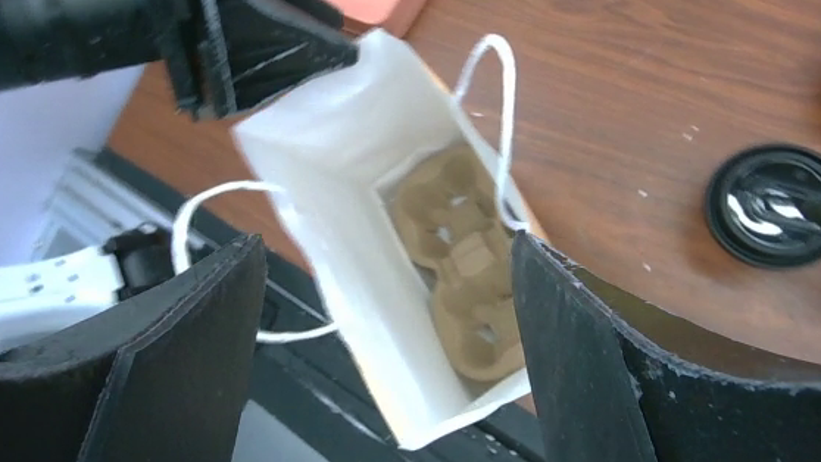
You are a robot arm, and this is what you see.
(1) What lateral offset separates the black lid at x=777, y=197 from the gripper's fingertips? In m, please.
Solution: 0.263 m right
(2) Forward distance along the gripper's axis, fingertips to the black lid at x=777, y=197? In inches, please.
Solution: Roughly 6.2 in
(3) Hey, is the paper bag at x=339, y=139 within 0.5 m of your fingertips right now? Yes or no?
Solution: Yes
